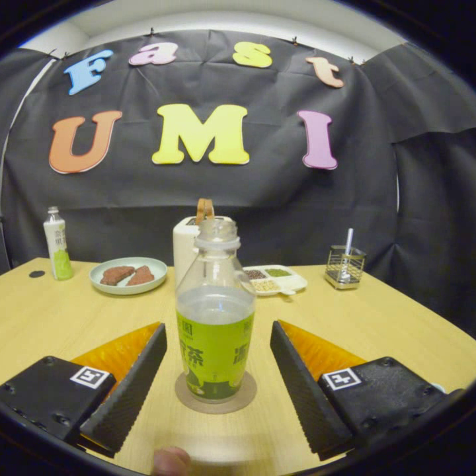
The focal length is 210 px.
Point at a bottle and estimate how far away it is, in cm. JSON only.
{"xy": [215, 295], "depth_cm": 13.3}
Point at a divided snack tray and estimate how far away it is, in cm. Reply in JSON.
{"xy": [277, 279], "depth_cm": 47.5}
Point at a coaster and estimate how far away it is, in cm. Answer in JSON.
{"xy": [239, 400], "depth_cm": 15.8}
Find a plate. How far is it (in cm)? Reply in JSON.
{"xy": [136, 262], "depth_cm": 57.9}
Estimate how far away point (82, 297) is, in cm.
36.8
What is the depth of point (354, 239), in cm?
78.7
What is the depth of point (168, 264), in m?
0.707
